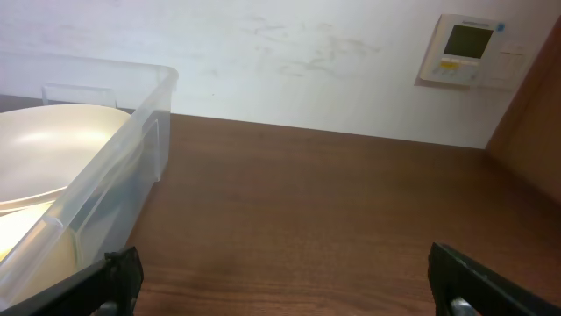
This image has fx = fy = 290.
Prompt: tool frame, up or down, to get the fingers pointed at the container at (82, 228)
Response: down

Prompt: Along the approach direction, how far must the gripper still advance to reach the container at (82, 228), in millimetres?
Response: about 83 millimetres

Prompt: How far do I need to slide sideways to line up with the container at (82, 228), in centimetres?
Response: 13.4 centimetres left

